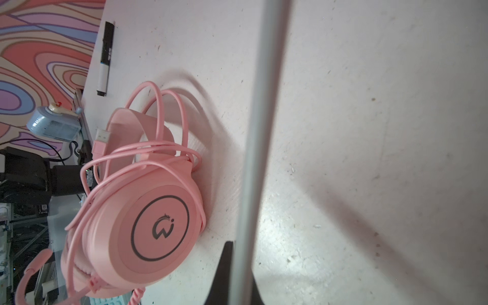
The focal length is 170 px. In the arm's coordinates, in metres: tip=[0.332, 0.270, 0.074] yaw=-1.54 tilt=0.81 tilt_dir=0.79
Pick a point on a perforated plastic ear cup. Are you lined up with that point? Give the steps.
Perforated plastic ear cup: pixel (143, 229)
Spot straight below the gripper: (275, 220)
Gap right in the picture ≈ -0.082 m
Gap up in the picture ≈ -0.003 m
Picture right, in the arm's axes = (cos(yaw), sin(yaw)) = (cos(-1.54), sin(-1.54)) = (0.031, -1.000)
Picture up, in the arm's axes = (-sin(yaw), cos(yaw)) = (1.000, 0.031)
Move = gap right × picture right + gap up × picture up = -0.082 × (0.031, -1.000) + (-0.003) × (1.000, 0.031) = (-0.006, 0.082) m
New position = tip + move = (0.332, 0.270) + (-0.006, 0.082) = (0.326, 0.352) m
Distance to move = √((-0.006)² + 0.082²) = 0.082 m
Lined up (within 0.02 m)? 0.082 ≥ 0.02, so no
